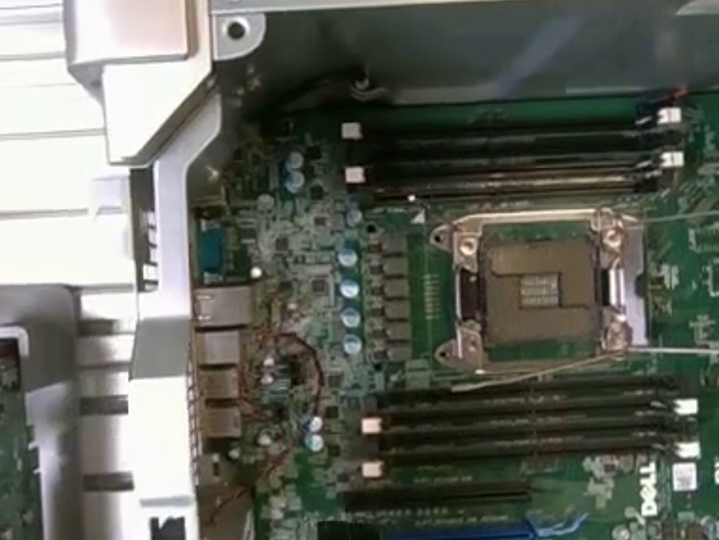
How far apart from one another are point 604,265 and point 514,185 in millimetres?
58

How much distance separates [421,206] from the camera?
36.5 cm

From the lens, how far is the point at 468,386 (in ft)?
1.133

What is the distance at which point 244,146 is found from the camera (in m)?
0.360

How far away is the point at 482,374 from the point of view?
36.3 cm

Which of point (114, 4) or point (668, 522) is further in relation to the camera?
point (668, 522)

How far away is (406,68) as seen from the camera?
31.7 centimetres

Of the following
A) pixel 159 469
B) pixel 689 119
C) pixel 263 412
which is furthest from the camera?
pixel 689 119

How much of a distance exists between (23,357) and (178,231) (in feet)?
0.496

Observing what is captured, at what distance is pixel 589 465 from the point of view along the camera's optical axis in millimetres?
366

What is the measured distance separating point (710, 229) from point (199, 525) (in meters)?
0.289

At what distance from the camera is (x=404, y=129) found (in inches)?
14.35

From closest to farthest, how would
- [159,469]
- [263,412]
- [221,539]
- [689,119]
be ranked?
1. [159,469]
2. [221,539]
3. [263,412]
4. [689,119]

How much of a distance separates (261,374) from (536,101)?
0.185 meters

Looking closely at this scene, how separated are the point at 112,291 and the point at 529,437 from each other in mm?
219

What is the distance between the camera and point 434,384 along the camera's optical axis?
362 millimetres

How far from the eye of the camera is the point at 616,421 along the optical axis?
0.365m

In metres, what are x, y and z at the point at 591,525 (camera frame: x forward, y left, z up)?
(0.365, -0.113, -0.126)

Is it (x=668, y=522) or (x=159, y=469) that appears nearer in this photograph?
(x=159, y=469)

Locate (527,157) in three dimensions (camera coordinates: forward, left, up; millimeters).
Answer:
(369, -80, 53)

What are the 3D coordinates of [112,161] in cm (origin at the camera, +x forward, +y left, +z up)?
(21.3, 7.2, 3.2)

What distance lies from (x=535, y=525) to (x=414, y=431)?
2.96 inches

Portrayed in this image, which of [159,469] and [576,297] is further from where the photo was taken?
[576,297]
